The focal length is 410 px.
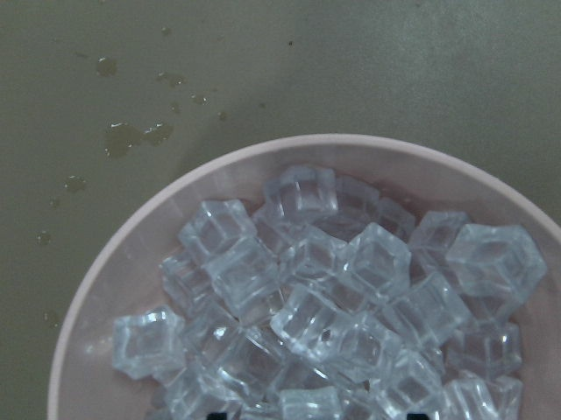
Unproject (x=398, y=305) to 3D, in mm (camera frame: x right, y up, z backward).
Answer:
(48, -40, -168)

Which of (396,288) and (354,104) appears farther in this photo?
(354,104)

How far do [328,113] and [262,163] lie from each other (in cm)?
9.8

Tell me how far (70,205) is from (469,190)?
22.2 cm

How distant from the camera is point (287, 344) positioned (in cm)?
17.1

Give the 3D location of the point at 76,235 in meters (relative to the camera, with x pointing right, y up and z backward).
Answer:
(-0.125, -0.017, -0.248)

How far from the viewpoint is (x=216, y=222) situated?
0.554ft

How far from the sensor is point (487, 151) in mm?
224

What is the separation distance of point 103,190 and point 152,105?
0.059 meters

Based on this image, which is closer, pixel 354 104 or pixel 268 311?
pixel 268 311

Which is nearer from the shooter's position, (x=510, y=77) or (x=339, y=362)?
(x=339, y=362)

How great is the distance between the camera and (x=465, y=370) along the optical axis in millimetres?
173

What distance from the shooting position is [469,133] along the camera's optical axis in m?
0.224

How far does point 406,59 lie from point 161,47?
0.470ft

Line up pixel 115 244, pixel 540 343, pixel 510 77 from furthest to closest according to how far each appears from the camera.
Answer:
pixel 510 77 → pixel 540 343 → pixel 115 244

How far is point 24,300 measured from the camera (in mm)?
251

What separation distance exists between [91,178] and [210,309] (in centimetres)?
12.9

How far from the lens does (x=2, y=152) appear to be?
0.253 m

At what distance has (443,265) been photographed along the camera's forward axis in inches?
6.26

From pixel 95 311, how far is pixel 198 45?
16.3 centimetres

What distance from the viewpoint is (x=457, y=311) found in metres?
0.167

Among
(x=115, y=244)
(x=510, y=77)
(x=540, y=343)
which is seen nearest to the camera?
(x=115, y=244)

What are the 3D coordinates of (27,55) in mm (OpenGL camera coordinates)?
(-158, 96, -251)
